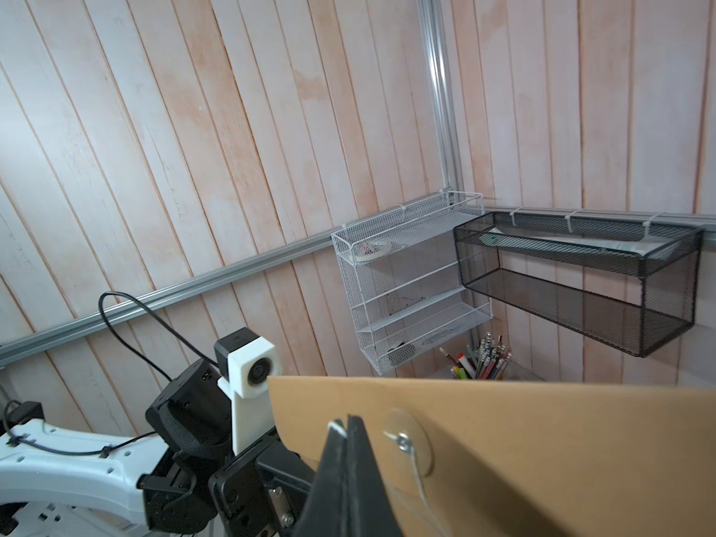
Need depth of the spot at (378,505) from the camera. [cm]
~6.2 centimeters
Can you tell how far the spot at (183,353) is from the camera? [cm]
~64.1 centimeters
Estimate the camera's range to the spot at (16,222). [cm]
~50.3 centimeters
